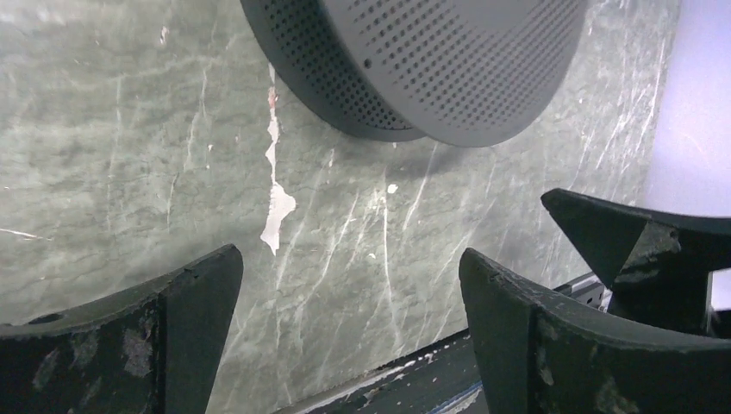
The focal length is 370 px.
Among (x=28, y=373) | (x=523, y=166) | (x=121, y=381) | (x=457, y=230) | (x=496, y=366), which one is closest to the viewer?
(x=28, y=373)

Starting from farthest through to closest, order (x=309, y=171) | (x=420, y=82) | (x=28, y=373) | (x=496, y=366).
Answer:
(x=309, y=171) > (x=420, y=82) > (x=496, y=366) > (x=28, y=373)

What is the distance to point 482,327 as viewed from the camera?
11.9 cm

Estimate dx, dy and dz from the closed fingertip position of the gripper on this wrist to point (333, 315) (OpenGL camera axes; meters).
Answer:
(-0.014, -0.051, -0.091)

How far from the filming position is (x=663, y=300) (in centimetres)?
20.7

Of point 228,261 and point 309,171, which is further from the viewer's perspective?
point 309,171

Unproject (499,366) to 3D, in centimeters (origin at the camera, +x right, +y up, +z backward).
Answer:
(3.8, -4.5, -10.5)

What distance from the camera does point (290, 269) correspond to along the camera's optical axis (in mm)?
214

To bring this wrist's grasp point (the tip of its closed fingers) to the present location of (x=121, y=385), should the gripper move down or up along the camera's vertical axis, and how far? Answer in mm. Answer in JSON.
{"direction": "down", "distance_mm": 19}

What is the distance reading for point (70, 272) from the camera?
0.151 metres

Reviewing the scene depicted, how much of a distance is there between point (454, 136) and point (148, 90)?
0.136 metres

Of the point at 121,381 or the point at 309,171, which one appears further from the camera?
the point at 309,171

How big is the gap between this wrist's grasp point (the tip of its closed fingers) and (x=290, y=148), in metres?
0.078

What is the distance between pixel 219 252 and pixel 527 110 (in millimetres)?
176

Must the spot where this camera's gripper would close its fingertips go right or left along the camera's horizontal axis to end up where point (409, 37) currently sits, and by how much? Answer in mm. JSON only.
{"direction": "right", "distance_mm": 24}

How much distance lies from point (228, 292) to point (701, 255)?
23.5cm

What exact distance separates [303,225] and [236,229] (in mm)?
39

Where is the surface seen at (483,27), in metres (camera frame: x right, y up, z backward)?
(0.055, 0.085, -0.172)

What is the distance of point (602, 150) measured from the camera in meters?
0.441

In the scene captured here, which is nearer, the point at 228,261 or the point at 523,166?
the point at 228,261

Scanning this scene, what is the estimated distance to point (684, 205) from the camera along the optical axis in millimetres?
567

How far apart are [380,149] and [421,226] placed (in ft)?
0.227

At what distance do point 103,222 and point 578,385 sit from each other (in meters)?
0.175

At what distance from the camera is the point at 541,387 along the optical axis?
0.263ft

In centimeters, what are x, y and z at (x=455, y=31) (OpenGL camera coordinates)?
(4.0, 7.8, -16.3)

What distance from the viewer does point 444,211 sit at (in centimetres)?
28.6

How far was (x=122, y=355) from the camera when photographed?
7.6 centimetres
